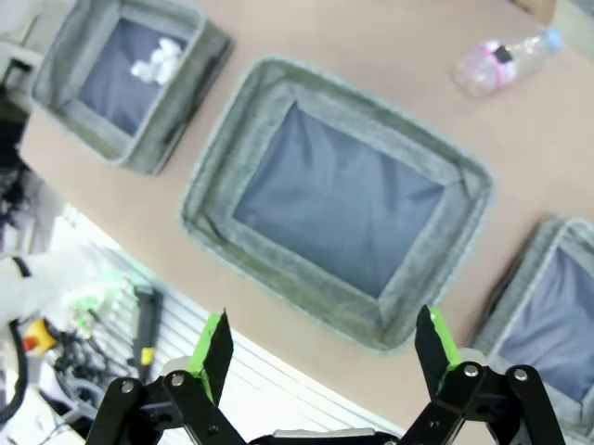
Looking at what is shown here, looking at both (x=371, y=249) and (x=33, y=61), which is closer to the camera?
(x=371, y=249)

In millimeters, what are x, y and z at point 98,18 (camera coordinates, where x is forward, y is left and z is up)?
(429, 333, 362)

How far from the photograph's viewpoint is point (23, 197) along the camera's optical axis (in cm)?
167.0

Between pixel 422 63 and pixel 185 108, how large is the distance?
305 millimetres

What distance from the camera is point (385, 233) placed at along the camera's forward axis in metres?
0.39

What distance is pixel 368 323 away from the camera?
387mm

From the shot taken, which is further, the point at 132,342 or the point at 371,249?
the point at 132,342

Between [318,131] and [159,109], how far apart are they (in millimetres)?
190

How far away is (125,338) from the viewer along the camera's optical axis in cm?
62.5

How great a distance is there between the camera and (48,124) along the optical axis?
49.8 centimetres

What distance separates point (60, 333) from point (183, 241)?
1.710 ft

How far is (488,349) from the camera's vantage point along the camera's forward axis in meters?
0.31

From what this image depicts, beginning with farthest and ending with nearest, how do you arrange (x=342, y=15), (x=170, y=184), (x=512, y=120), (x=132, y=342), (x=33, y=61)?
(x=33, y=61) → (x=132, y=342) → (x=170, y=184) → (x=342, y=15) → (x=512, y=120)

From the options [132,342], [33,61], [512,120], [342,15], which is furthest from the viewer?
[33,61]

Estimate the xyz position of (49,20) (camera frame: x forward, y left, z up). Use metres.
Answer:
(1.452, 1.564, 1.342)

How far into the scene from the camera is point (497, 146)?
1.164ft

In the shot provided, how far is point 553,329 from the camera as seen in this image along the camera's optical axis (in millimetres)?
342

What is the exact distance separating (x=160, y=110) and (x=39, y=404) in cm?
84.8

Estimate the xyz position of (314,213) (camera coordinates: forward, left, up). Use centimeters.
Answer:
(40.2, -2.3, 2.0)

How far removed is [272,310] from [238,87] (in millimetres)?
269

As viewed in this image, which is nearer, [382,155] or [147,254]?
[382,155]

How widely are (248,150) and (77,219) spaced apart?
1.676 ft

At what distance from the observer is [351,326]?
36.7 centimetres
